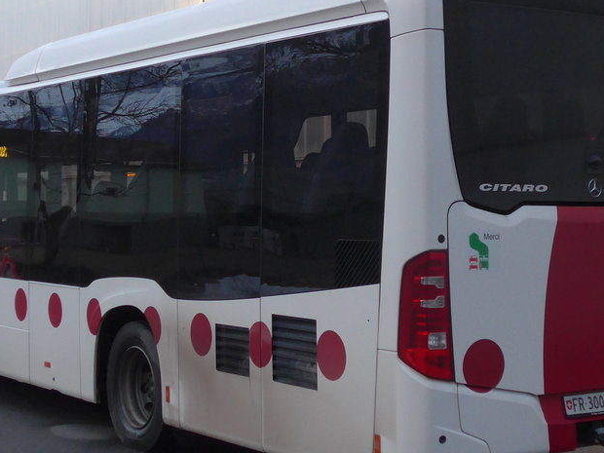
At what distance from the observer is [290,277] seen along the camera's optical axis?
685 cm

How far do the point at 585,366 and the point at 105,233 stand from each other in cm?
385

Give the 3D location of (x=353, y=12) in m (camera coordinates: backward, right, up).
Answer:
(-6.47, 0.29, 1.20)

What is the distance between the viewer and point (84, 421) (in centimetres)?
1015

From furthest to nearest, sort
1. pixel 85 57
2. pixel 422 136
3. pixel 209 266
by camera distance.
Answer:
pixel 85 57
pixel 209 266
pixel 422 136

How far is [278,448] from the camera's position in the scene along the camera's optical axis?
6.96 metres

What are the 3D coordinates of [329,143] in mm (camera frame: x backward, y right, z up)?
(-6618, 157, 470)

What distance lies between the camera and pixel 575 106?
6616 mm

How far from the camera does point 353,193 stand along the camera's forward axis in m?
6.42

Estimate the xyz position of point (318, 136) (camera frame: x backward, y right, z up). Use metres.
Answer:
(-6.72, 0.09, 0.52)

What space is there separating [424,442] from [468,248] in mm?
1024

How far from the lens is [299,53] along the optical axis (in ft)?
22.6

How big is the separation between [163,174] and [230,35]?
1.20 m

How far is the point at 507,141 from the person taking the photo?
6321 mm

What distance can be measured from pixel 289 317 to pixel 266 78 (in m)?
1.48

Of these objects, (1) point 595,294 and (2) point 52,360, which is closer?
(1) point 595,294

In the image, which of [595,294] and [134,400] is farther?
[134,400]

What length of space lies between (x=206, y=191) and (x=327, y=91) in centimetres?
141

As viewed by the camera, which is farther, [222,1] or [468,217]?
[222,1]

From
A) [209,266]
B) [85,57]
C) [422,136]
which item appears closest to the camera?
[422,136]

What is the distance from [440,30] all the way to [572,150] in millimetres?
1090

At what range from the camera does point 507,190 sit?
6311 millimetres

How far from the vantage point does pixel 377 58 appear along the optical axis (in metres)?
6.31
